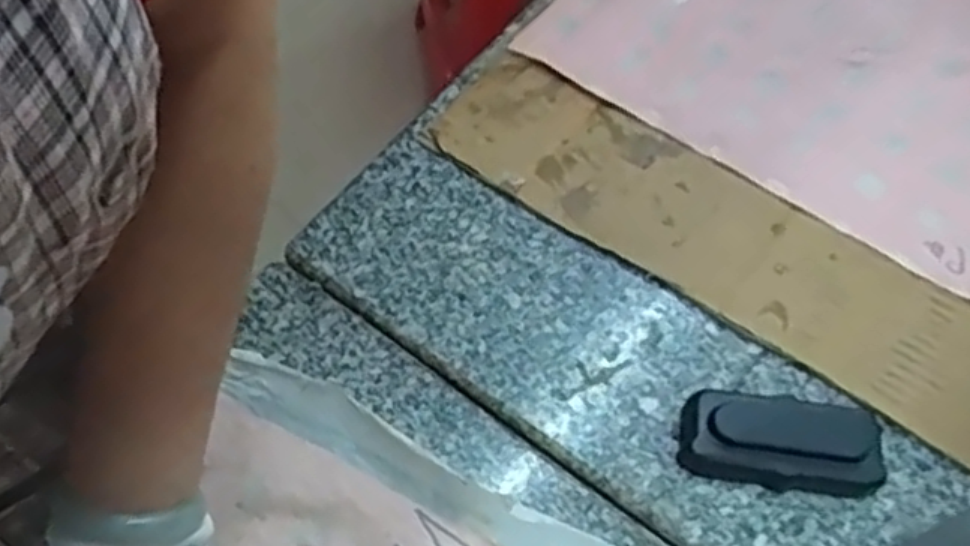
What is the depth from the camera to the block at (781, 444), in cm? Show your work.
Edge pixels: (678, 435), (882, 452)
Physical size across the line of sight ≈ 11.6 cm
Size in pixels = √((882 − 678)² + (452 − 435)²) = 205 px
Focal length ≈ 900 px
Depth = focal length × physical size ÷ size in pixels = 900 × 11.6 ÷ 205 = 50.9 cm
